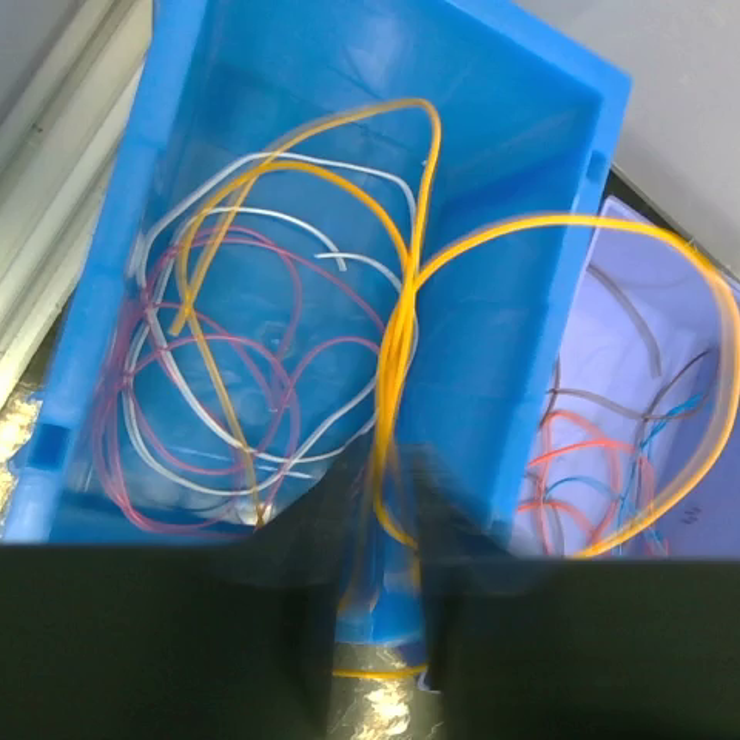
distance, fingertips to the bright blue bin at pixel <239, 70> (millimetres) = 194
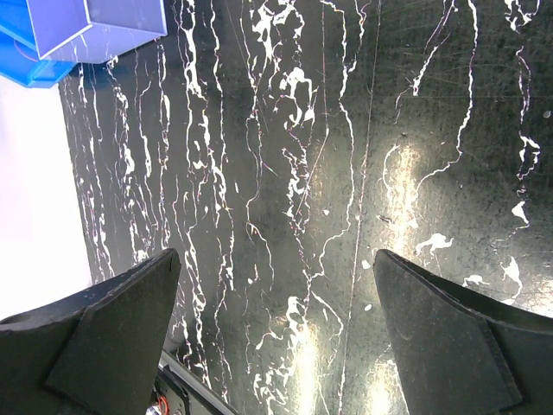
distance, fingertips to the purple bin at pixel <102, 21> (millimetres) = 283
